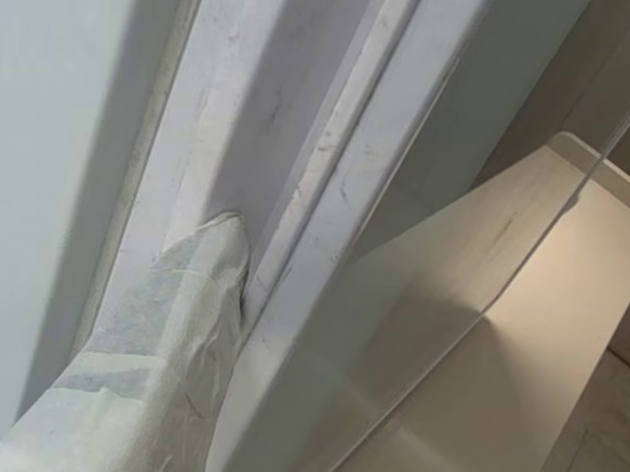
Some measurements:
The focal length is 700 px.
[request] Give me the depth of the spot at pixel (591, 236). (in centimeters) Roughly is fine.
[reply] 70 cm, roughly.
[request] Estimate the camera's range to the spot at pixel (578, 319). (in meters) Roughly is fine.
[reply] The depth is 0.56 m.
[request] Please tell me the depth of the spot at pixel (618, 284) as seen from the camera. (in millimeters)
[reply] 640 mm, roughly.
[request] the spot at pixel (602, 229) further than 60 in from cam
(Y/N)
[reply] N
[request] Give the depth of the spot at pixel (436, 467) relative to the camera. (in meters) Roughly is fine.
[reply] 0.38 m from the camera.
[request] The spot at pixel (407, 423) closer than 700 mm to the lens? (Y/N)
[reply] Y
